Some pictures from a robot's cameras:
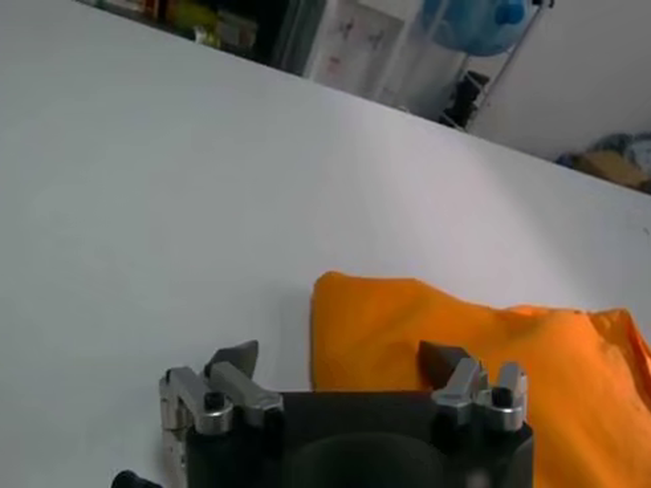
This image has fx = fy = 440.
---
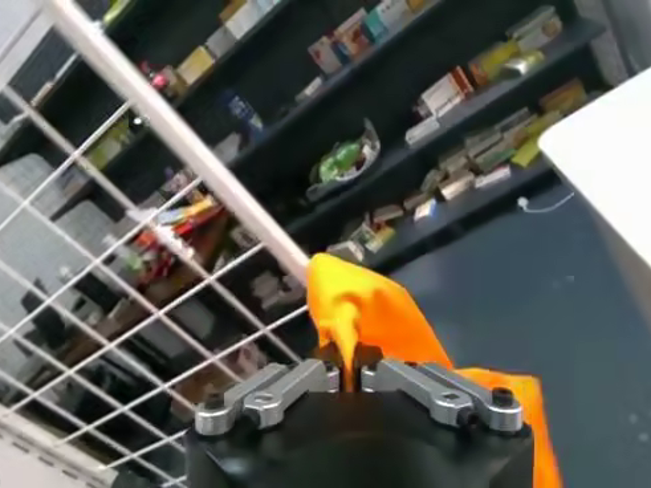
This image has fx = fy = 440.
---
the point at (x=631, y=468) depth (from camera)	39.4 inches.
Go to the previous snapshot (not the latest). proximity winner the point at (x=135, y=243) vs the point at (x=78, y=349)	The point at (x=78, y=349).
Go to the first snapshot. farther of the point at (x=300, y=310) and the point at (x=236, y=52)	The point at (x=236, y=52).
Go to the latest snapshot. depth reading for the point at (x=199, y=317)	95.4 inches.
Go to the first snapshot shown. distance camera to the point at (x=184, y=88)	16.7 inches.
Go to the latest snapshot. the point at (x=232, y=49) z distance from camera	58.7 inches.
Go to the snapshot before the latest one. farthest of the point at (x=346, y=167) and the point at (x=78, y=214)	The point at (x=346, y=167).
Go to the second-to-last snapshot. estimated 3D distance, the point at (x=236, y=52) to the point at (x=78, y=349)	60.8 inches.
